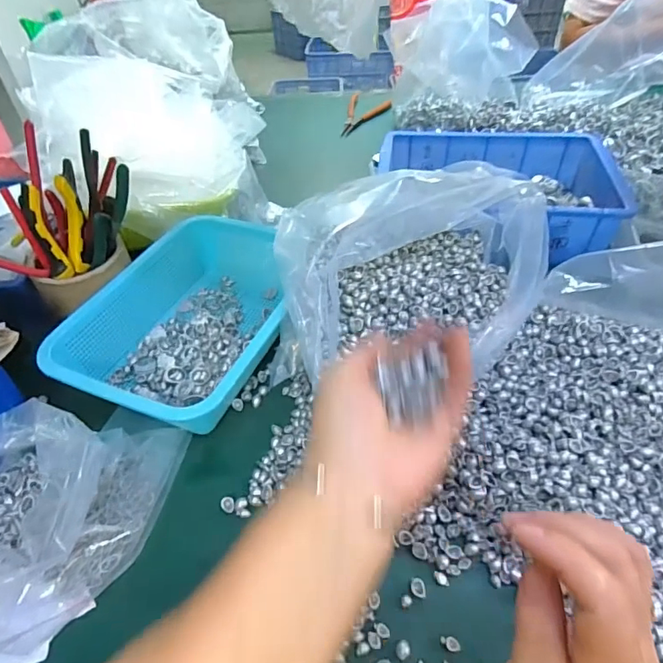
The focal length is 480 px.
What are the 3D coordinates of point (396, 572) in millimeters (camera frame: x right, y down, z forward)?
(49, 180, 357)

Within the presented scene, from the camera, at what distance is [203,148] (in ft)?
2.559

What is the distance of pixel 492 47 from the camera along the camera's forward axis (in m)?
0.835

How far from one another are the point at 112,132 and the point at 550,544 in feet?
2.419

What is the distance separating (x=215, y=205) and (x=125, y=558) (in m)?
0.405

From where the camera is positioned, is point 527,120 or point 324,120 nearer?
point 527,120

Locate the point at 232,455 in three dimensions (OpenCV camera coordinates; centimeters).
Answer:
(-9.4, 11.7, 45.1)

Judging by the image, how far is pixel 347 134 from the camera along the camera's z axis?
883 mm

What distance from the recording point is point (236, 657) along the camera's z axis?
7.65 inches

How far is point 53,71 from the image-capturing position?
1.988 feet

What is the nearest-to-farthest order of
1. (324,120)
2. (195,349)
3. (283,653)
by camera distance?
(283,653)
(195,349)
(324,120)

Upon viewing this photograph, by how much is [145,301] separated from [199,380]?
121 mm

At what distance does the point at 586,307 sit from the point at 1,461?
0.588 metres

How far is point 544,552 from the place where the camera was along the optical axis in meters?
0.200

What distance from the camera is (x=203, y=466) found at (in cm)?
44.0

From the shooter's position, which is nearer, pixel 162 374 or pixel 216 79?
pixel 162 374

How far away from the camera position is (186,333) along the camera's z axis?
536 millimetres

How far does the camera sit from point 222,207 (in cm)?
60.5

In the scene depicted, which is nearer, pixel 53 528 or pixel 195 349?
pixel 53 528

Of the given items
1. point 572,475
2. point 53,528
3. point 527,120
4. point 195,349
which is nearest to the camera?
point 53,528

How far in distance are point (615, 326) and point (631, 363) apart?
49mm

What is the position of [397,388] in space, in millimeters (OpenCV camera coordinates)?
(38, 33, 277)

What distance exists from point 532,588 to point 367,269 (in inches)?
13.00
